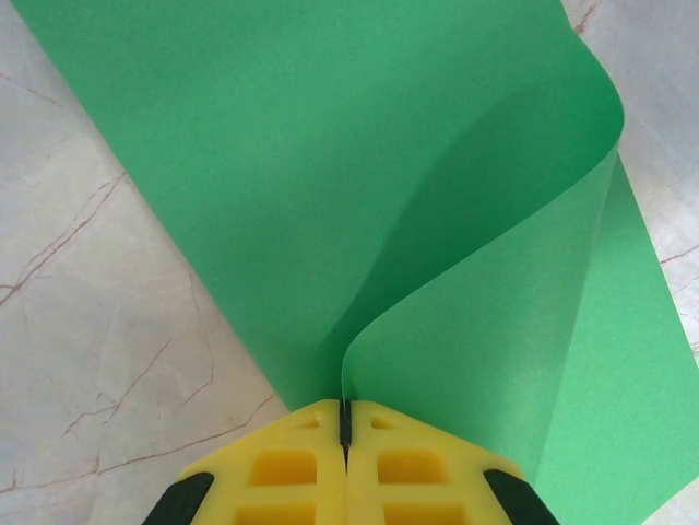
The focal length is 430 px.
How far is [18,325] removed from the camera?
3.12 inches

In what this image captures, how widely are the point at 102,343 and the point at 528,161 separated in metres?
0.097

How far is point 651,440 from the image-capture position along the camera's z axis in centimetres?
11.4

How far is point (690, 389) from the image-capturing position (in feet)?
0.375

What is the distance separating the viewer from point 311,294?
0.292 ft

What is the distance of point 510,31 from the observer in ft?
0.295

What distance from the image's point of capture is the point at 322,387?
9.2 cm

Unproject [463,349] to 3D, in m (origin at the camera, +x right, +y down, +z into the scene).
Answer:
(0.027, 0.019, 0.095)

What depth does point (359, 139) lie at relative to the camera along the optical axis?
87 millimetres

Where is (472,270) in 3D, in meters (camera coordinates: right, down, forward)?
(0.028, 0.001, 0.094)

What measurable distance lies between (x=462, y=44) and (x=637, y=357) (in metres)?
0.088

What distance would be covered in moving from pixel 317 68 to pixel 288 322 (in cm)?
5.1

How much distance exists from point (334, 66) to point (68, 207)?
0.057 metres

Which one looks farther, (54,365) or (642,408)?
(642,408)

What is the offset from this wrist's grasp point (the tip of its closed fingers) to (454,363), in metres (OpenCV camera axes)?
(0.024, -0.013, 0.002)

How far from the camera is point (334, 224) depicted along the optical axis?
88mm

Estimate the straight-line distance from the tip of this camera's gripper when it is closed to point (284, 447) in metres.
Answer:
0.025

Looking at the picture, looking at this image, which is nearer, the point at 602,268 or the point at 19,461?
the point at 19,461

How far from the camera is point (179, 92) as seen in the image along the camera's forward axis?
79 millimetres

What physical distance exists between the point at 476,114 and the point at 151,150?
0.066m

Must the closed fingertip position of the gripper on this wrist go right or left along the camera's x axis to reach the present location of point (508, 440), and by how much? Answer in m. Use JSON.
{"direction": "right", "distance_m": 0.039}

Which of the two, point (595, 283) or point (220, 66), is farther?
point (595, 283)

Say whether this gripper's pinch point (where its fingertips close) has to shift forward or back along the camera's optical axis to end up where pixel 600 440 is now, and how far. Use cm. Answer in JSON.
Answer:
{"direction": "forward", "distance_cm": 1.7}

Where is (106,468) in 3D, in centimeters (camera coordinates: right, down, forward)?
(-4.8, 4.1, 8.6)
